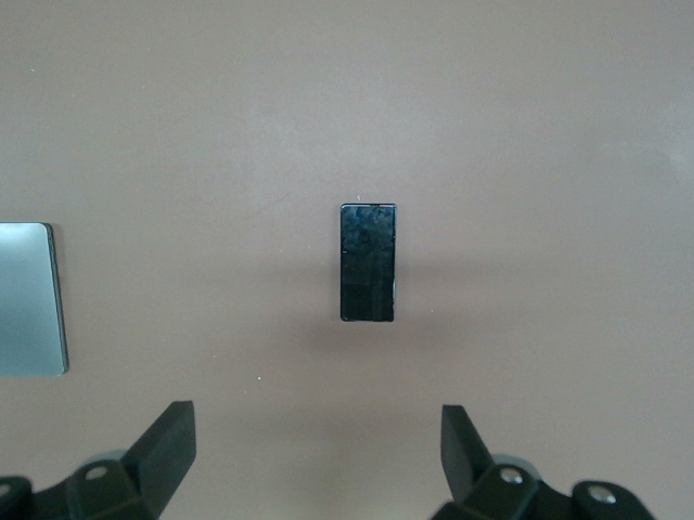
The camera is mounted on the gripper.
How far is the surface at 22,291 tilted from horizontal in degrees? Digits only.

1

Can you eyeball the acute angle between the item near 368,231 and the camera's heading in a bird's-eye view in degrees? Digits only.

4

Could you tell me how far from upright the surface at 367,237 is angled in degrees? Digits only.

90

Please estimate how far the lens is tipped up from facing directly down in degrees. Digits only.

8

